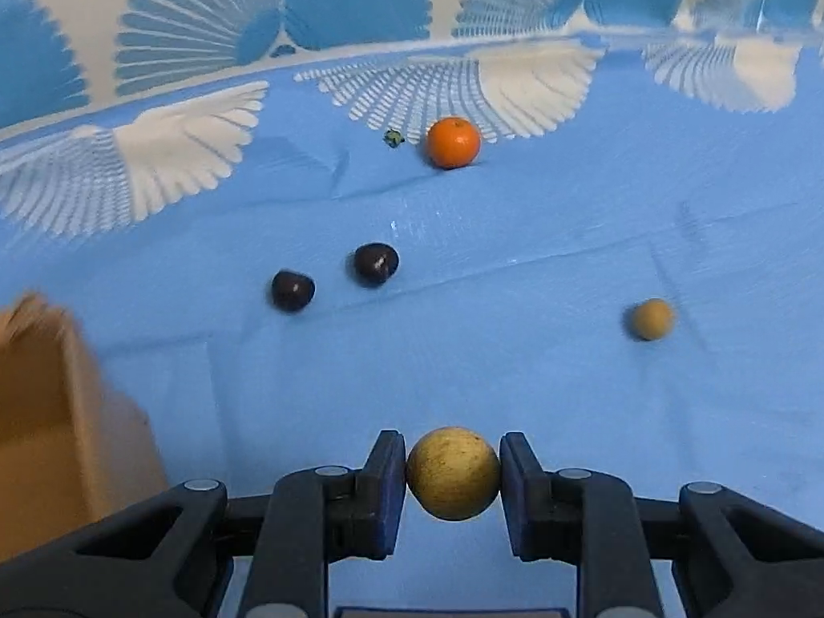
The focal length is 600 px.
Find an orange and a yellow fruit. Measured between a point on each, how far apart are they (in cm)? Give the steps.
Orange: pixel (454, 141), depth ≈ 41.8 cm
Yellow fruit: pixel (454, 474), depth ≈ 12.9 cm
Gap across the image ≈ 15.4 cm
Depth gap = 41.8 − 12.9 = 28.9 cm
Distance = √(gap across the image² + depth gap²) = √(15.4² + 28.9²) = 32.7 cm
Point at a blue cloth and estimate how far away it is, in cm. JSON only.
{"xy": [752, 248], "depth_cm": 43.2}
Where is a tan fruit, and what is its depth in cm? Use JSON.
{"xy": [649, 320], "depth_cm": 37.1}
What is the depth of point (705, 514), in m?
0.09
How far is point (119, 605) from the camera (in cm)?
5.6
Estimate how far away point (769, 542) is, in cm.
7.8
